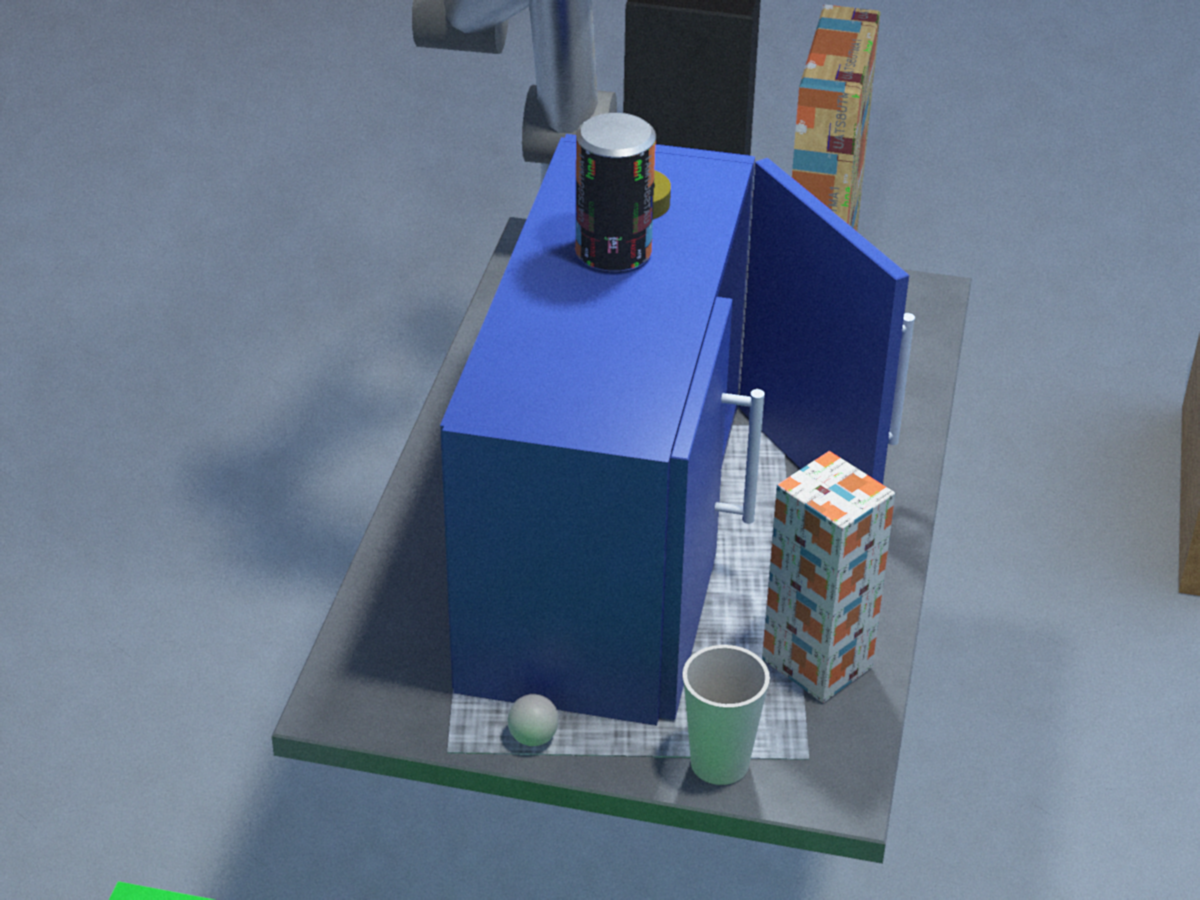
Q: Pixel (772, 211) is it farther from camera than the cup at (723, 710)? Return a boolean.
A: true
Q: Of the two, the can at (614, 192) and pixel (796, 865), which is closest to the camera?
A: the can at (614, 192)
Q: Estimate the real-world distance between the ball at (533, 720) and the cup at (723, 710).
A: 17cm
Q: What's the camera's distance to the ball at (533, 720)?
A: 178cm
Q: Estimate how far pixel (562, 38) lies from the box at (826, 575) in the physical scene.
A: 62cm
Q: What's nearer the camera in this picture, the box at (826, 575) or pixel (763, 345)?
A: the box at (826, 575)
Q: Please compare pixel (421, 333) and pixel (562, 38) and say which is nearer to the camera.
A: pixel (562, 38)
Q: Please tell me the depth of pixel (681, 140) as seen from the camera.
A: 363cm
